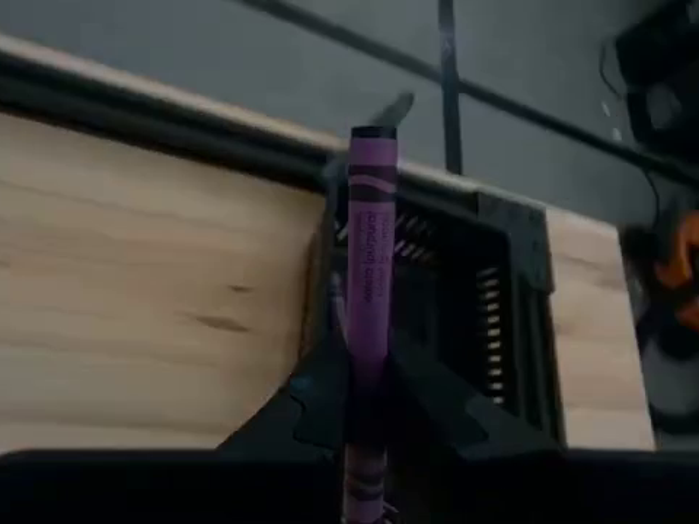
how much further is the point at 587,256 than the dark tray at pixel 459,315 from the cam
About 0.114 m
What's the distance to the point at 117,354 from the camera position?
About 0.206 m
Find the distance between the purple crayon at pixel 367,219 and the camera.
About 0.085 m
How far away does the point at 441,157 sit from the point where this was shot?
About 1.492 m
